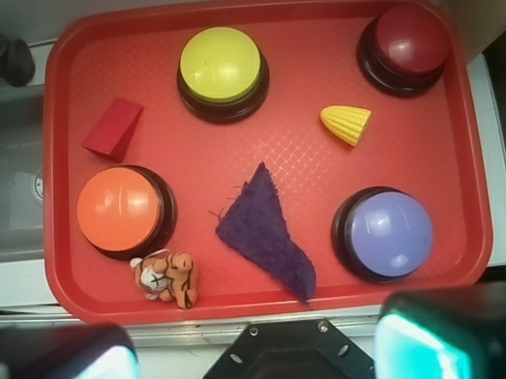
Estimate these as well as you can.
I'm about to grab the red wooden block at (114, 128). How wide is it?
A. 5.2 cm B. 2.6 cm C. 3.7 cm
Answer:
C.
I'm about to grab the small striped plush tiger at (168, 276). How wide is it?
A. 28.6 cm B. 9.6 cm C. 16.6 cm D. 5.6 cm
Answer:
D.
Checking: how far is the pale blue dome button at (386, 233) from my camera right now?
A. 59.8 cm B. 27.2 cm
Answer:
B.
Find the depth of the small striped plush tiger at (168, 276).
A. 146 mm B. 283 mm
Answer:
B.
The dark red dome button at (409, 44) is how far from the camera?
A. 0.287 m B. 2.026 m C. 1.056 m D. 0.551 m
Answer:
A.
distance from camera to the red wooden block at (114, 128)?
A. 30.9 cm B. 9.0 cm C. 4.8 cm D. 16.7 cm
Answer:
A.
